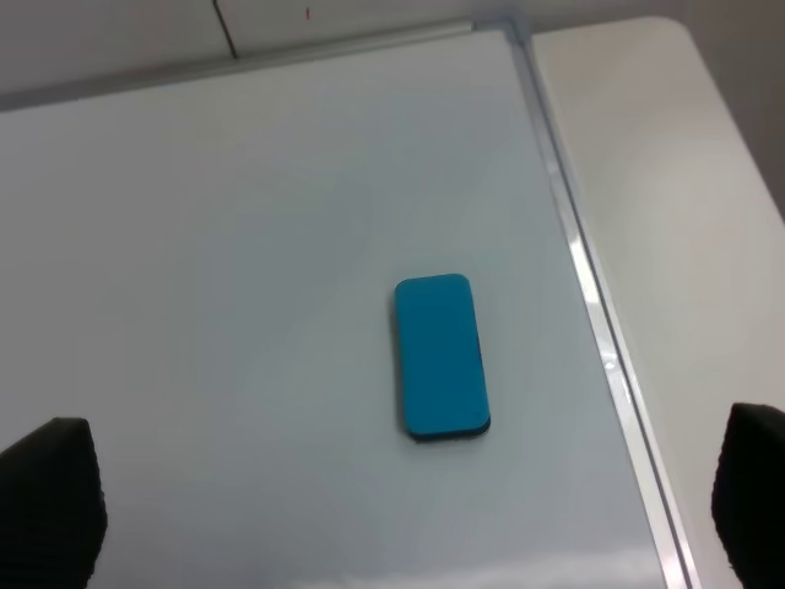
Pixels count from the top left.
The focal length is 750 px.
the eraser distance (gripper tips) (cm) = 35.2
